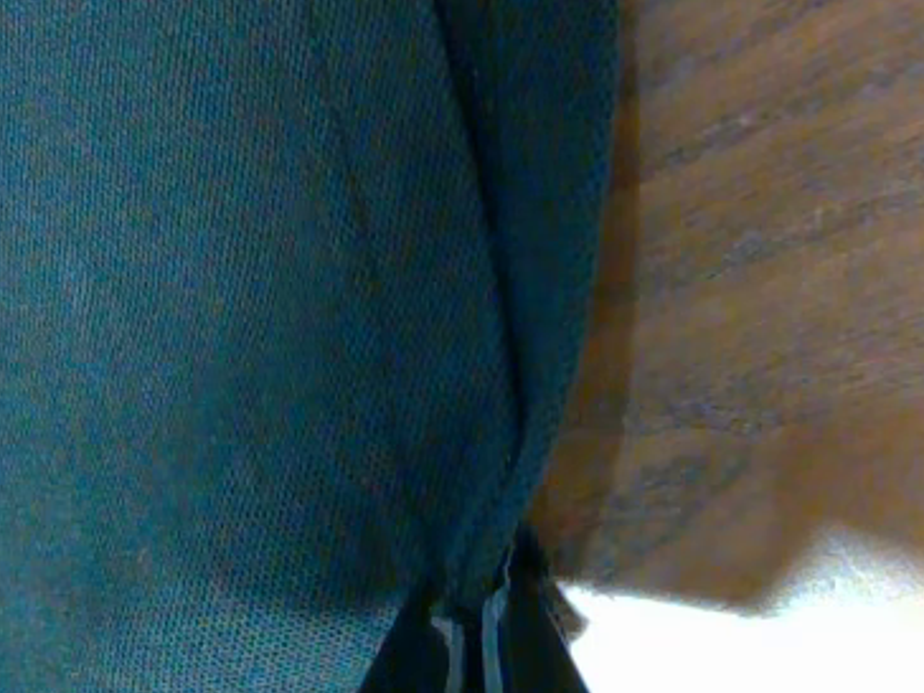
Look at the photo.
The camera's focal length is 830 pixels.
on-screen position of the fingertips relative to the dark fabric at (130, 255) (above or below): Below.
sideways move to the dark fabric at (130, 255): 41 mm to the left.
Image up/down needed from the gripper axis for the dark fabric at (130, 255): Up.
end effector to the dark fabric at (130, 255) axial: 22 mm.
